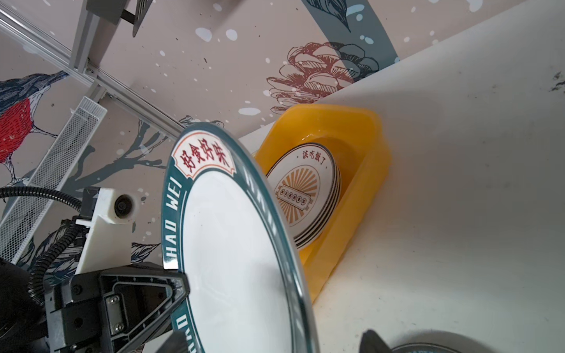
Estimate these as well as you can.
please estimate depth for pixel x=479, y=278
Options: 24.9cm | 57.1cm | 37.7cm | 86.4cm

24.9cm

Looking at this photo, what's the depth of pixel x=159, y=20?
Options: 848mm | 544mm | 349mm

544mm

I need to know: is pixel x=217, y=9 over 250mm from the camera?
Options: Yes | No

Yes

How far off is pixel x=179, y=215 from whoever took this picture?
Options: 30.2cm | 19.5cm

19.5cm

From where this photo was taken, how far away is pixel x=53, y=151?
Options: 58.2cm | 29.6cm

58.2cm

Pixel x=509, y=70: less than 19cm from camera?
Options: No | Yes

No

